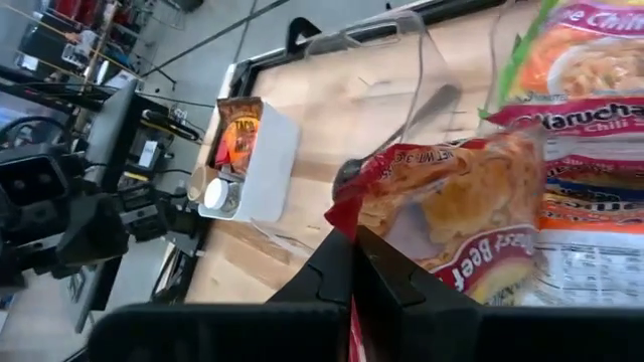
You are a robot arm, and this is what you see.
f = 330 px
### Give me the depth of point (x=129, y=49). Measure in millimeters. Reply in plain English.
Measured from the camera, point (x=129, y=49) is 4718 mm away.

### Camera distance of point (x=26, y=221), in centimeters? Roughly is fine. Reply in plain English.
Point (x=26, y=221) is at a depth of 28 cm.

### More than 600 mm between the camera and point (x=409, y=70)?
nope

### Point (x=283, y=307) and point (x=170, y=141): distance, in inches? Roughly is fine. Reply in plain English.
Going straight from point (x=283, y=307) to point (x=170, y=141) covers 147 in.

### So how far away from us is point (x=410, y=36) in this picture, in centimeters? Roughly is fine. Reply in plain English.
The z-distance from the camera to point (x=410, y=36) is 45 cm.

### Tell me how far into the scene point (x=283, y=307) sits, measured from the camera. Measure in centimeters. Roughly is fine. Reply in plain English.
Point (x=283, y=307) appears at a camera distance of 4 cm.

